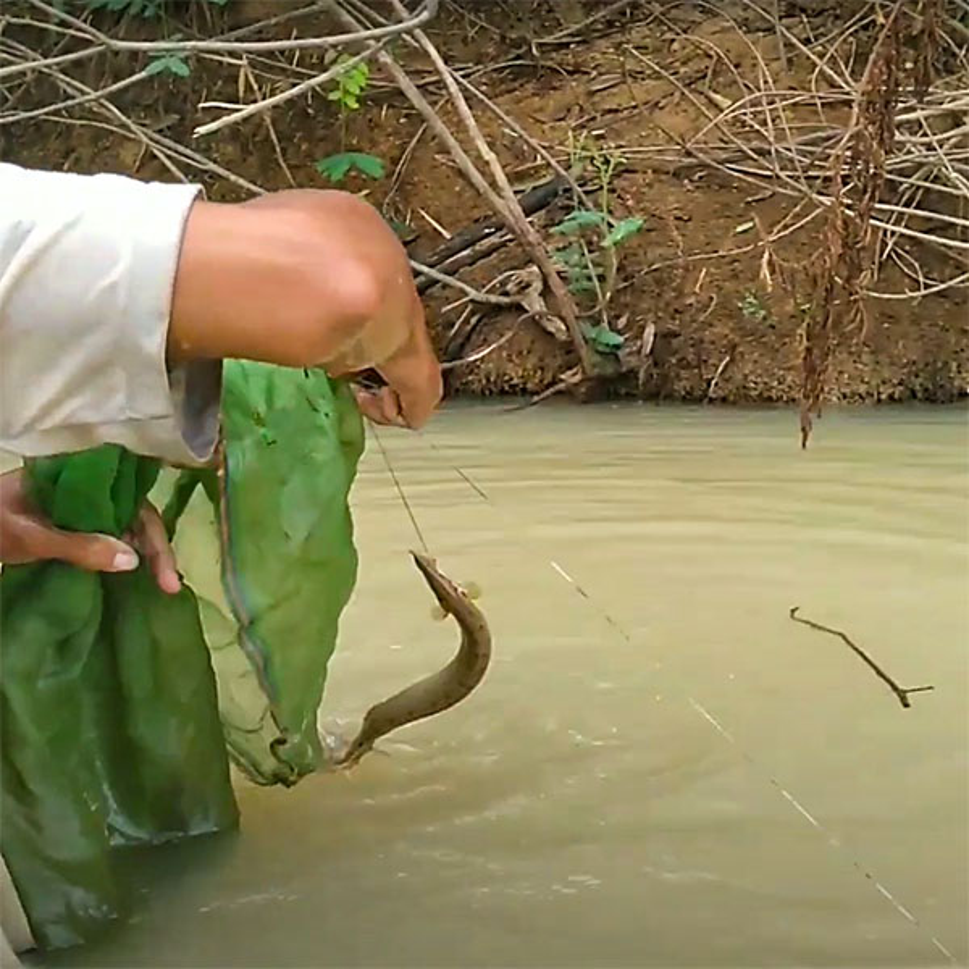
Along the camera's viewing axis, the green plastic bag near [273, 559] is 7 feet out.
